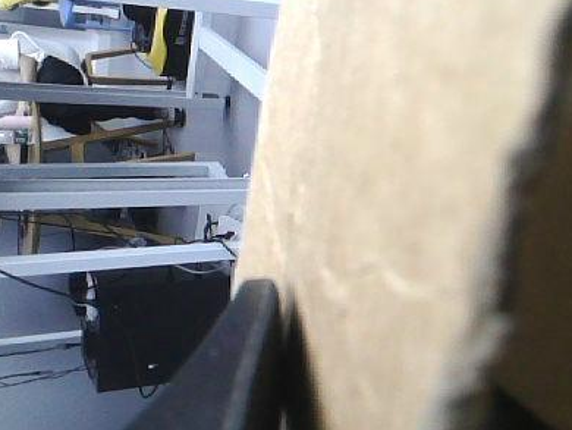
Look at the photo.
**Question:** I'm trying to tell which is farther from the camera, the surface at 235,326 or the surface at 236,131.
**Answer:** The surface at 236,131

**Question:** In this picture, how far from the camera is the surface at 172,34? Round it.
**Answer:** 3.4 m

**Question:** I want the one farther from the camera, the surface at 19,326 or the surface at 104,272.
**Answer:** The surface at 19,326

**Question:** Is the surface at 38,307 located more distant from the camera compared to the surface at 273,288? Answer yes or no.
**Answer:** Yes

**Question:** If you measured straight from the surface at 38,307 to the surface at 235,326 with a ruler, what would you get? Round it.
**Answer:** 2.8 m

